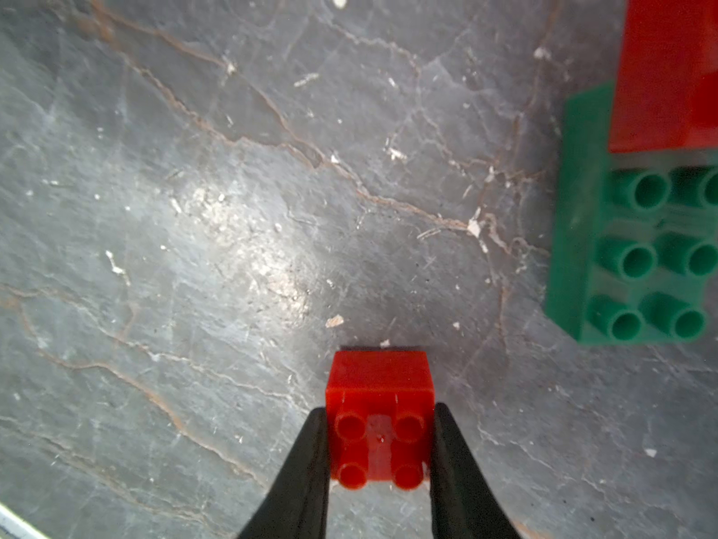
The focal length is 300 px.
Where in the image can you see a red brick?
(379,377)

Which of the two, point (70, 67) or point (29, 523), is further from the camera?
point (29, 523)

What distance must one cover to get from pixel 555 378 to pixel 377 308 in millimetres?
69

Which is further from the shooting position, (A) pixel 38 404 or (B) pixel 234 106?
(A) pixel 38 404

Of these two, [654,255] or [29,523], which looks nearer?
[654,255]

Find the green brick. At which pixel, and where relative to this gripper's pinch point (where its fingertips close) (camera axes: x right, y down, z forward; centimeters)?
[606,261], offset (5.8, -5.0, -2.2)

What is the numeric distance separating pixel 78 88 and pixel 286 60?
6.2cm

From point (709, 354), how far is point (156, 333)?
195 millimetres

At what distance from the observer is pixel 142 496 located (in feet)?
0.431

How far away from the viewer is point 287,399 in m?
0.115

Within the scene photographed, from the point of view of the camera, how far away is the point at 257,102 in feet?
0.293

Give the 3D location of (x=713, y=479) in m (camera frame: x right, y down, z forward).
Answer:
(0.141, 0.078, 0.113)

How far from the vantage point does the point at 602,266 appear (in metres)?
0.076

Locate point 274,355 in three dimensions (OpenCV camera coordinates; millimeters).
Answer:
(-30, 29, 111)

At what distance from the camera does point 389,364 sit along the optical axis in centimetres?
9.8

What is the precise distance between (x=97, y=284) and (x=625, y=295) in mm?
163

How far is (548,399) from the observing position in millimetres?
108

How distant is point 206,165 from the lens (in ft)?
0.312

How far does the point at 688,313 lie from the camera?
7.4 centimetres
